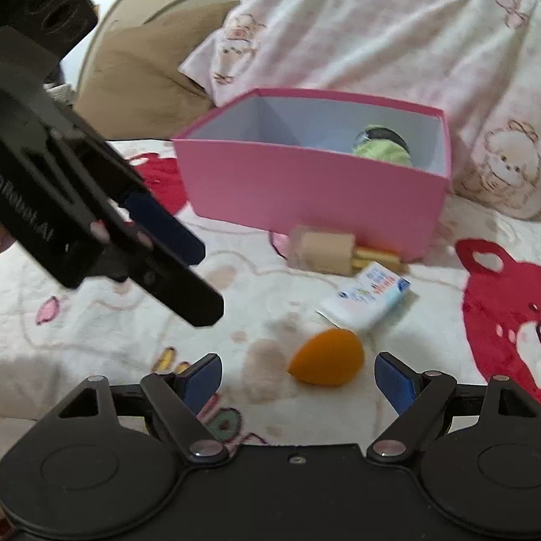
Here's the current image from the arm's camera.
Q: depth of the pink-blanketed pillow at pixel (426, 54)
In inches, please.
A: 12.4 in.
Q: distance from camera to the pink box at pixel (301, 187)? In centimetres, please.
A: 27.9 cm.
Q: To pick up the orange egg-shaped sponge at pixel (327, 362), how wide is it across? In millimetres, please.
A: 48 mm.
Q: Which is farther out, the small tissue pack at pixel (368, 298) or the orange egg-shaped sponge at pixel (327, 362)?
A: The small tissue pack.
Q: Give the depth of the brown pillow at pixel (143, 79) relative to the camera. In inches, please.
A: 19.9 in.
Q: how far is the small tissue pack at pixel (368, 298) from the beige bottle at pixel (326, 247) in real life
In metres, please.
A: 0.069 m.
